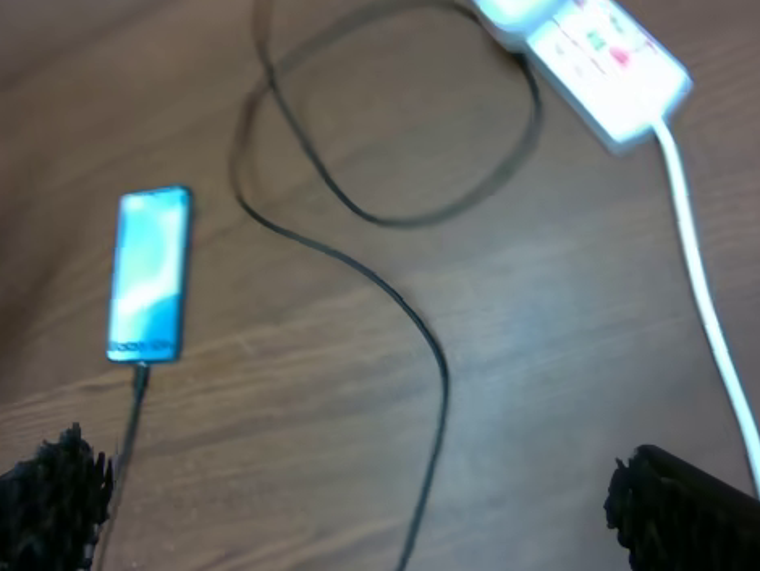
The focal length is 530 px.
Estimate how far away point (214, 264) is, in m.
0.462
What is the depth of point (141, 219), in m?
0.487
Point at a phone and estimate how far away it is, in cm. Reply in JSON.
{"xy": [144, 325], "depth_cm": 46.0}
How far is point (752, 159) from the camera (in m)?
0.340
